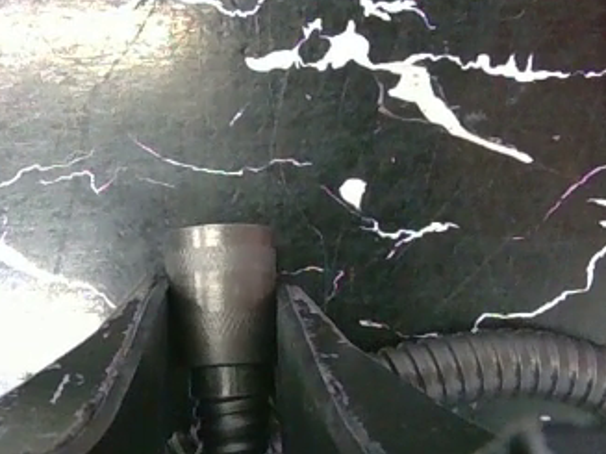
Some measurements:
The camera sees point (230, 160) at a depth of 0.15 m.
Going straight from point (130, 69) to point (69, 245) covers 0.04 m.
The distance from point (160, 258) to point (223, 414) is 0.04 m.
